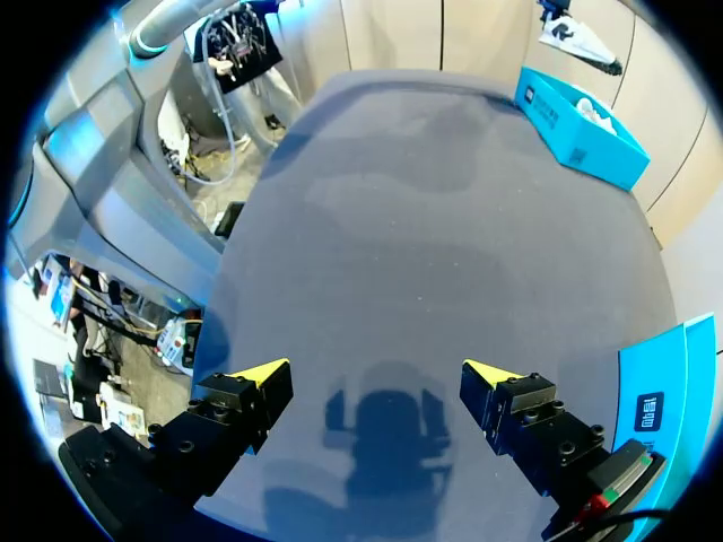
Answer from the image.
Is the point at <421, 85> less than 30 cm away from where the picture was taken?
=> No.
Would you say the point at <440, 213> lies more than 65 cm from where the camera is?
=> No.
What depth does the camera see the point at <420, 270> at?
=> That's 29.3 cm.
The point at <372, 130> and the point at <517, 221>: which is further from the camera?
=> Probably the point at <372, 130>.
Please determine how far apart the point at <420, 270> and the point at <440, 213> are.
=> That's roughly 9.7 cm.
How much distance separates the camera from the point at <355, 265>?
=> Looks like 30.3 cm.
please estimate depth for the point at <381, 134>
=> 42.7 cm.
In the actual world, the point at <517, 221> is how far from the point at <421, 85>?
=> My estimate is 57.9 cm.
